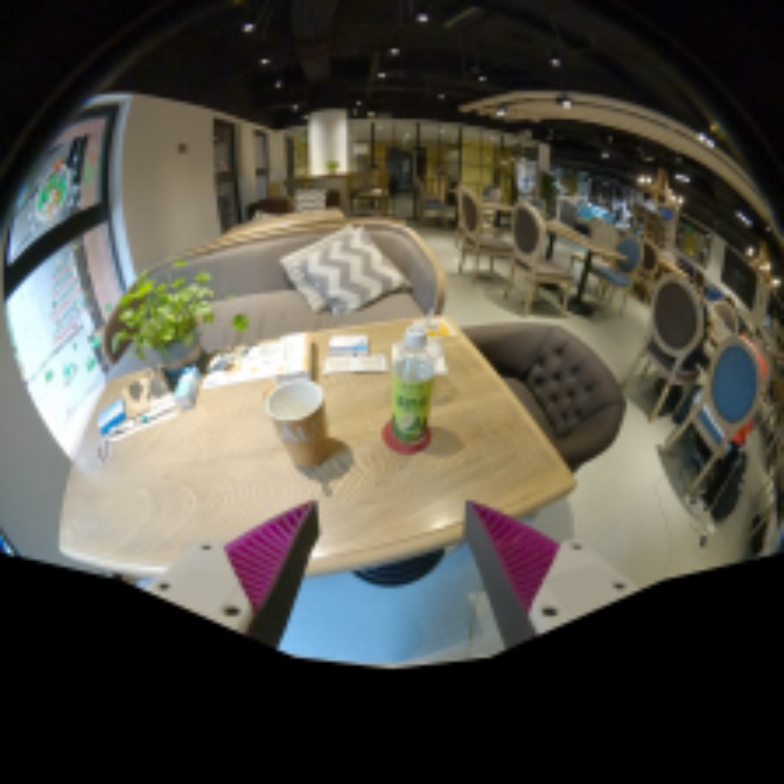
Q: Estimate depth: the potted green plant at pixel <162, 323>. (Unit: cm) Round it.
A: 55
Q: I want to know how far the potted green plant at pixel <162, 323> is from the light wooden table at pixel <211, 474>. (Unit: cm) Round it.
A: 38
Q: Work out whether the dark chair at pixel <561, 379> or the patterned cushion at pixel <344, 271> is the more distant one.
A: patterned cushion
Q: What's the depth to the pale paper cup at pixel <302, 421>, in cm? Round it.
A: 42
